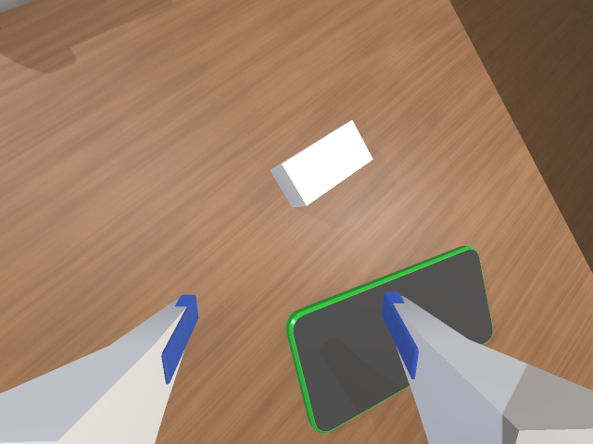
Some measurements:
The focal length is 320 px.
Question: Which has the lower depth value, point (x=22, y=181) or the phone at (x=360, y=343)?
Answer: Point (x=22, y=181).

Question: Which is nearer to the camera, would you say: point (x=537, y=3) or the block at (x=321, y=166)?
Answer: The block at (x=321, y=166).

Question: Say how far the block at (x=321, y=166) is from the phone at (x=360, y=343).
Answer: Approximately 11.1 cm.

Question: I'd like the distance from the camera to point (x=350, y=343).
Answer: Approximately 19.6 cm.

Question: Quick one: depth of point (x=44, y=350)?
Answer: Approximately 14.5 cm.

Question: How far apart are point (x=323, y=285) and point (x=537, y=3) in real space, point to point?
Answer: Approximately 195.6 cm.

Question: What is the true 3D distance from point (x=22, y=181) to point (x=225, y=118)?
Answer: Approximately 9.7 cm.

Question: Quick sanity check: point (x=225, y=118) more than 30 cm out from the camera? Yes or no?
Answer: No.

